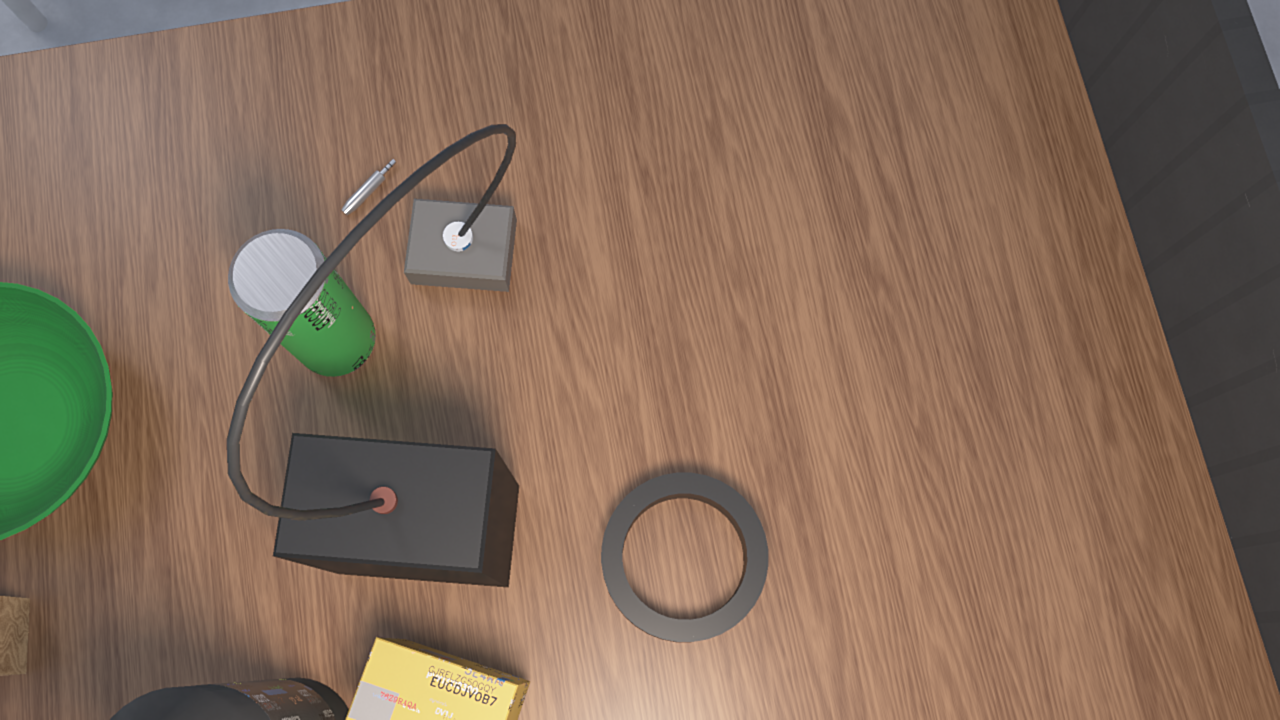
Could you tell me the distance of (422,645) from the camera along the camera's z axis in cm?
67.9

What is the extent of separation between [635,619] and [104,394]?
0.358m

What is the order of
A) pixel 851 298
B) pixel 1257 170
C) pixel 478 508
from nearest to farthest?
1. pixel 478 508
2. pixel 1257 170
3. pixel 851 298

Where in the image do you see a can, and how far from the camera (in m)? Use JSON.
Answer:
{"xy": [326, 320], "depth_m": 0.634}

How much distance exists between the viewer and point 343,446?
577 mm

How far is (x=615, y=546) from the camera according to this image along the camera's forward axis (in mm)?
679

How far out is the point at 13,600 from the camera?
671mm

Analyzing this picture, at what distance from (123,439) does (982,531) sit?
551mm

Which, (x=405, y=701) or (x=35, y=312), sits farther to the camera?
(x=35, y=312)

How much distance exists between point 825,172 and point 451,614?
1.262 ft

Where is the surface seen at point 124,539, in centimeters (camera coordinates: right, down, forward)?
(-32.3, 11.3, 70.0)

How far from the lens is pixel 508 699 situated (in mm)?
598

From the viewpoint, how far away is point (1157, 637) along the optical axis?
2.271 feet

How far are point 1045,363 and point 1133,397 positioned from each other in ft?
0.198

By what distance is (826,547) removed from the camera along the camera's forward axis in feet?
2.309

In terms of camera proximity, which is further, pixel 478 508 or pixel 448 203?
pixel 448 203

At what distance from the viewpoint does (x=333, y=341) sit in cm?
66.3

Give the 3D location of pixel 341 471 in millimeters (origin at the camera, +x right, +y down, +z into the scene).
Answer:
(-153, 57, 574)
